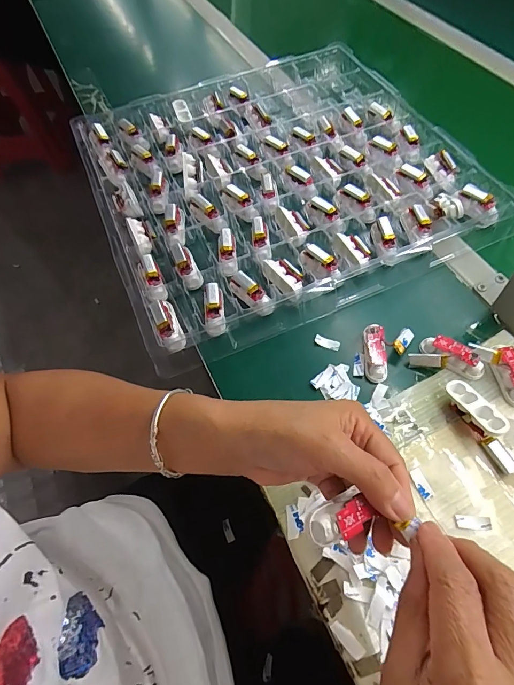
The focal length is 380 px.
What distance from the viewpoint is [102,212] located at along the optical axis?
19.63 inches

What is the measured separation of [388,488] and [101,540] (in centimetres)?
31.0

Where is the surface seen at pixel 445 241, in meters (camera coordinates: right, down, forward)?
(0.219, -0.116, 0.432)

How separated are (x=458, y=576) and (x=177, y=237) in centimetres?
43.5

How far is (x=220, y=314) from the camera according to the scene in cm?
40.8

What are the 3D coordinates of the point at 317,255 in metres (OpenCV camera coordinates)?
(0.070, -0.097, 0.430)

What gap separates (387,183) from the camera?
0.497 m

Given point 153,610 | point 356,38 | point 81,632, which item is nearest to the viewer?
point 81,632

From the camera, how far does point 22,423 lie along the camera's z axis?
0.961 feet

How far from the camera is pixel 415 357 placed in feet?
1.208

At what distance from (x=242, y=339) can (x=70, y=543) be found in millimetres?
258

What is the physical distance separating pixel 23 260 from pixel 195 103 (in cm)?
126.5

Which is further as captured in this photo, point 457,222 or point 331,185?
point 331,185

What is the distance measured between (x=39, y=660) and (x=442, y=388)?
0.362 metres

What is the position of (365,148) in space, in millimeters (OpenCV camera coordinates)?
(155, -269, 538)

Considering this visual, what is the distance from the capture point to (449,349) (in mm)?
361

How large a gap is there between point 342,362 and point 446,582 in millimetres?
241

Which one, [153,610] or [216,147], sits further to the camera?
[216,147]

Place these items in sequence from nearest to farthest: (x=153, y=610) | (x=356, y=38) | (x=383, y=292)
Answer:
1. (x=153, y=610)
2. (x=383, y=292)
3. (x=356, y=38)

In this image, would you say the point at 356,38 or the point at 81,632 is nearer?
the point at 81,632

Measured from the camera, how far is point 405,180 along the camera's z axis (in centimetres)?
49.1

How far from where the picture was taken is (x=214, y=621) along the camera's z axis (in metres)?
0.381

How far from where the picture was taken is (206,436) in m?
0.247
